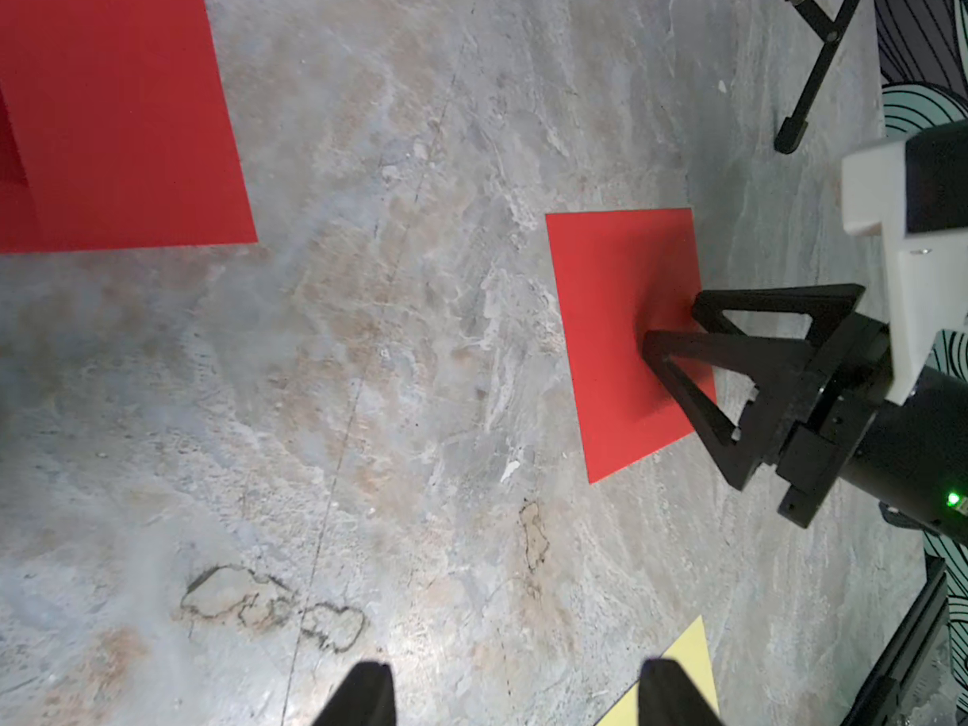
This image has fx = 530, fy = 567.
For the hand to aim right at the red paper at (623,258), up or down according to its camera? up
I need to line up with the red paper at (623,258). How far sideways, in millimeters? 56 to the right
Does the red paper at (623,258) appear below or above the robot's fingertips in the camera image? above
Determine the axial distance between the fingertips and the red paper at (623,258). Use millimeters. 212
